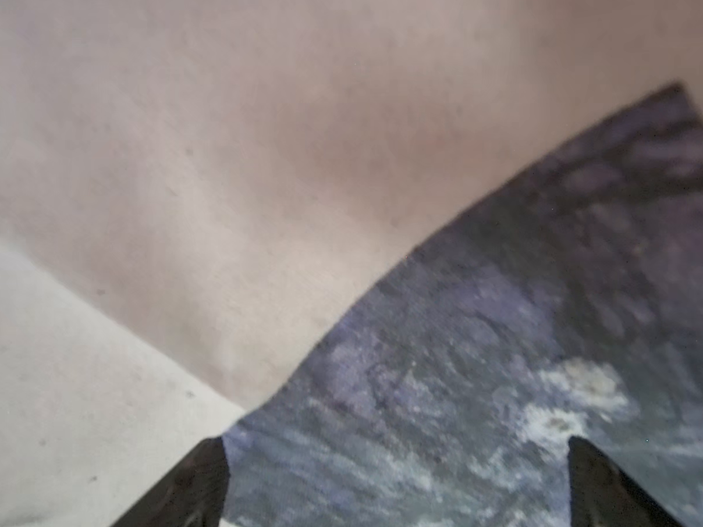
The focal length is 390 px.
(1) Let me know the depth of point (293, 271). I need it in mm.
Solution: 94 mm.
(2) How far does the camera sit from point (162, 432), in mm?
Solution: 119 mm.
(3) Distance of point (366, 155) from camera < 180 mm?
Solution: Yes.
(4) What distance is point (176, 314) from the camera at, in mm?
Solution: 101 mm.
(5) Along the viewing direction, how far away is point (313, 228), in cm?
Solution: 8.9 cm.
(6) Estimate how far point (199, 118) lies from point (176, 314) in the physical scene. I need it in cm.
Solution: 4.6 cm.
